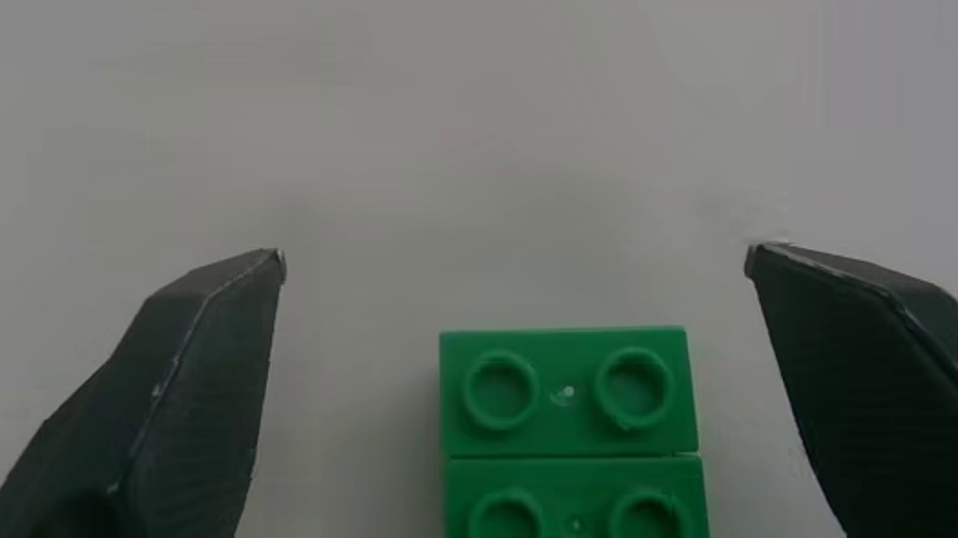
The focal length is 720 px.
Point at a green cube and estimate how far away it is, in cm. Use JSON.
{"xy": [597, 526], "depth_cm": 9.0}
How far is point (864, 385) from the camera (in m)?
0.07
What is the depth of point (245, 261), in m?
0.09
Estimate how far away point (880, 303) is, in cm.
7.1
